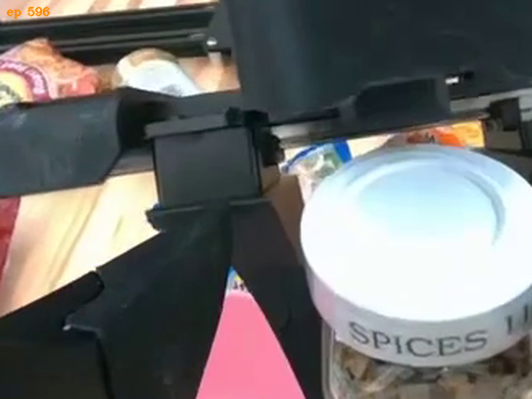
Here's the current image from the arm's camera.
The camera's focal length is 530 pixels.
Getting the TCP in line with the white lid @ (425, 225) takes 0 cm right and 1 cm up.
